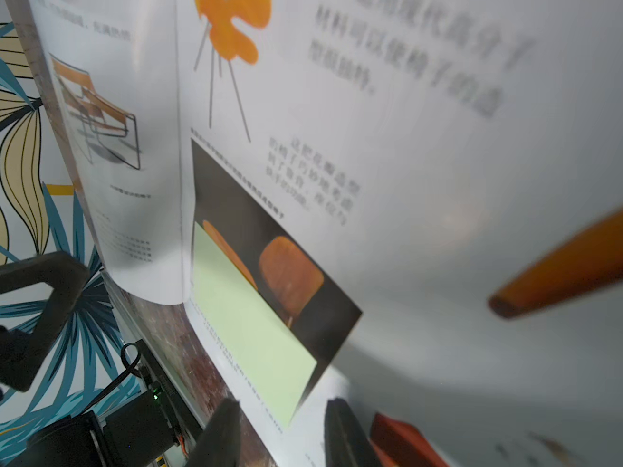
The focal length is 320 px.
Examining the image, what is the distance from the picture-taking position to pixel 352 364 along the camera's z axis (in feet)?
0.293

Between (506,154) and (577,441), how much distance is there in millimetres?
44

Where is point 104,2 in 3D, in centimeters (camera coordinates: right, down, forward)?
(-6.4, -6.6, 9.1)

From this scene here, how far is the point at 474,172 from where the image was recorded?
0.051m

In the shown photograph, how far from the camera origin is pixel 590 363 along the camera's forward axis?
0.161 feet

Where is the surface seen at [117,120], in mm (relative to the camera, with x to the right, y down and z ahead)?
(-74, -40, 115)

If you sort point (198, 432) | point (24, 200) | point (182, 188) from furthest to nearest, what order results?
1. point (24, 200)
2. point (198, 432)
3. point (182, 188)

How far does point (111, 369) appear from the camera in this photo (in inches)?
23.51

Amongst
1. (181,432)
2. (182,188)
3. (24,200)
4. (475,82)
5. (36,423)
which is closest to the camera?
(475,82)

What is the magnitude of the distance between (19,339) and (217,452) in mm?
142

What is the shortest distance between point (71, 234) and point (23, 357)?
1.460 ft

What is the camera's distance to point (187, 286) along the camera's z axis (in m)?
0.171

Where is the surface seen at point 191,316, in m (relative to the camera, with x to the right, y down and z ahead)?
(-0.072, 0.045, 0.183)

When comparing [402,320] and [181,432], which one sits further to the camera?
[181,432]

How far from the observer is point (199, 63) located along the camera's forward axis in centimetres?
9.2

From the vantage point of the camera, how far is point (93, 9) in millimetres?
94

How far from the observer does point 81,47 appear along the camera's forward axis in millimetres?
102

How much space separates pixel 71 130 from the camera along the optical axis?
5.13 inches

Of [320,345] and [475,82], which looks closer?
[475,82]

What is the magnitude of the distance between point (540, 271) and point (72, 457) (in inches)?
14.82

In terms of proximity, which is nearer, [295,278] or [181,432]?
[295,278]
